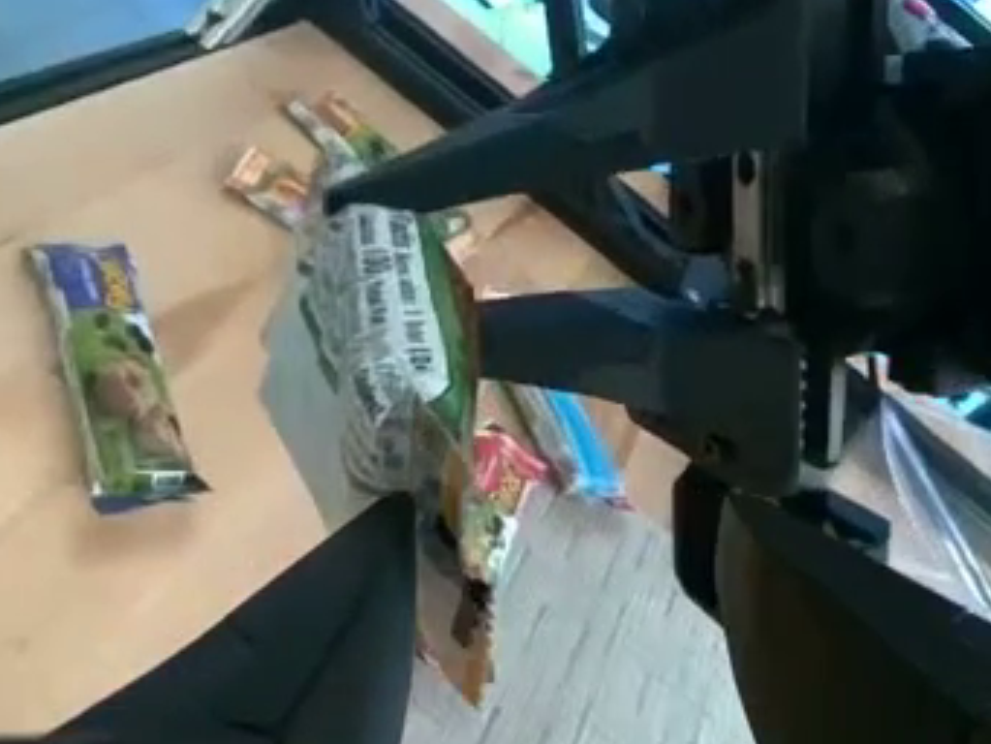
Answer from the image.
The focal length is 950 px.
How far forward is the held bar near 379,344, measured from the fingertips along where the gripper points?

About 2.4 cm.

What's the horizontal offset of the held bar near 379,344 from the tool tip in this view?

Left 2.4 cm.

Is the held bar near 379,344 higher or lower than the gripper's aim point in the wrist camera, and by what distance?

Up 1.4 cm.

